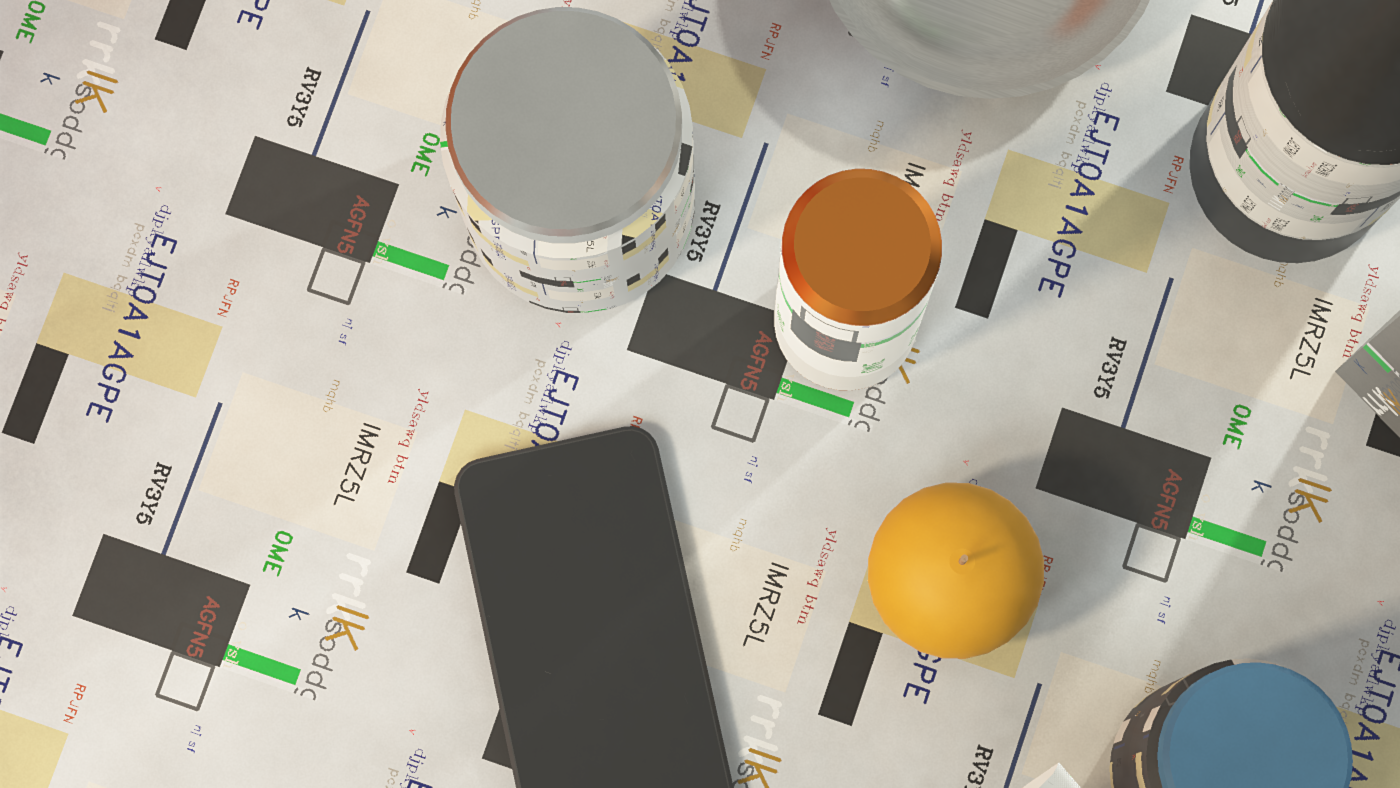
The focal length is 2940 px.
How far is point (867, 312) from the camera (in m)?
0.963
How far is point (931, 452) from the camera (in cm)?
109.0
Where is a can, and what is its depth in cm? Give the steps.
Position in the image: (855, 277)
Edges: (778, 272), (932, 286)
Size in pixels = √((932 − 778)² + (286 − 272)²) = 155 px
Physical size ≈ 5.1 cm
Distance from the camera = focal length × physical size / size in pixels = 2940 × 5.1 / 155 = 96.7 cm
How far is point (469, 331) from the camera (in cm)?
109.9
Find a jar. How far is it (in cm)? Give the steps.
Position in the image: (571, 159)
Edges: (455, 198), (691, 120)
Size in pixels = √((691 − 455)² + (198 − 120)²) = 249 px
Physical size ≈ 8.5 cm
Distance from the camera = focal length × physical size / size in pixels = 2940 × 8.5 / 249 = 100.4 cm
